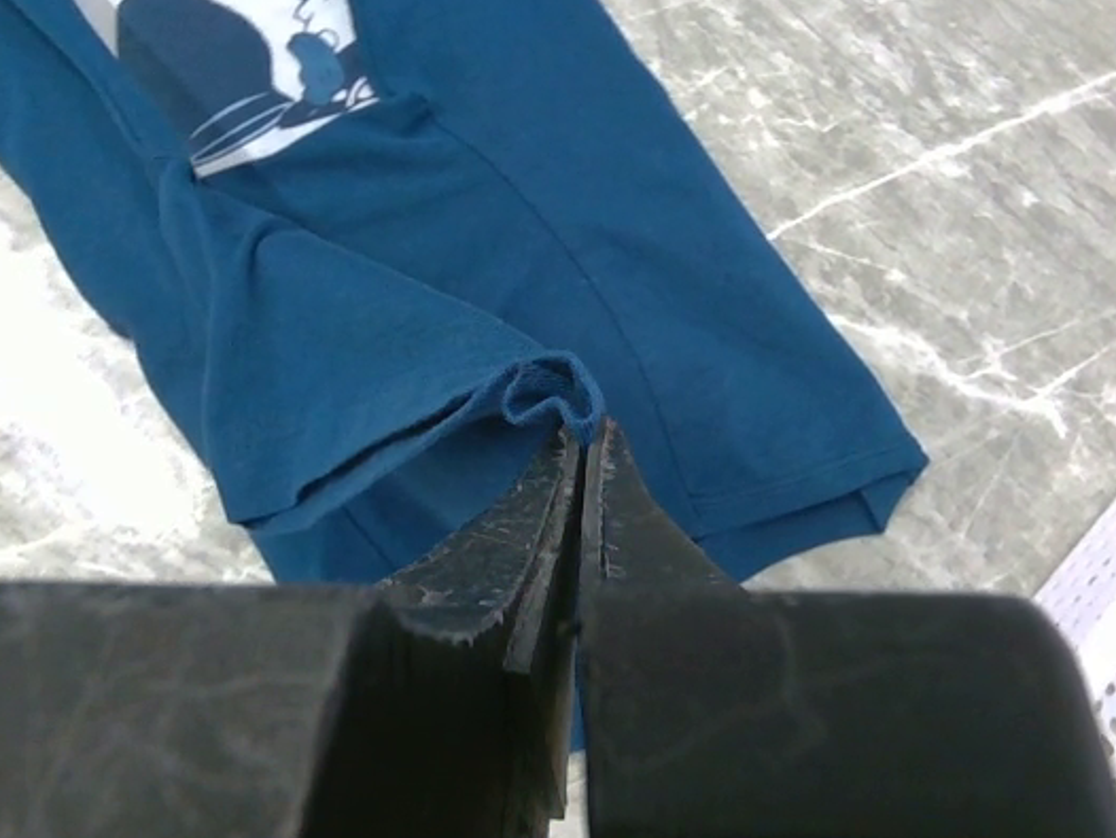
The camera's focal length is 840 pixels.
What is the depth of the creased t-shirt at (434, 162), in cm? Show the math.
Physical span ≈ 23.0 cm
Edges: (147, 371), (616, 31)
Span in the image = √((616 − 147)² + (371 − 31)²) = 579 px
Distance = focal length × physical span ÷ span in the image = 840 × 23.0 ÷ 579 = 33.4 cm
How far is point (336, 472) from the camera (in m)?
0.217
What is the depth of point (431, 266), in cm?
33.0
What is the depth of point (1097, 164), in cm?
39.5
